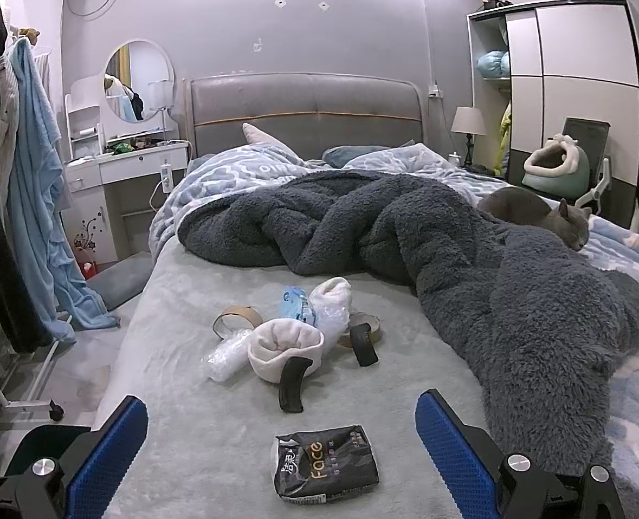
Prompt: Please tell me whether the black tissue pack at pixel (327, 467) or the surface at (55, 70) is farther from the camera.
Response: The surface at (55, 70) is the farther one.

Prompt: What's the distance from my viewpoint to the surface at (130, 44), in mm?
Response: About 1484 millimeters from the camera.

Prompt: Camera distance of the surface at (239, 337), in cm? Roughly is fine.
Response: Roughly 33 centimeters.

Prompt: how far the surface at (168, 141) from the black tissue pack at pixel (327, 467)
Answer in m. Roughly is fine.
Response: I'd say 1.82 meters.

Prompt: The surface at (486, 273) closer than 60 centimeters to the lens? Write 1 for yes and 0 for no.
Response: 1

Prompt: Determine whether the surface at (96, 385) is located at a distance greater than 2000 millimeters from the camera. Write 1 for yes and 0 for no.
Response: 0

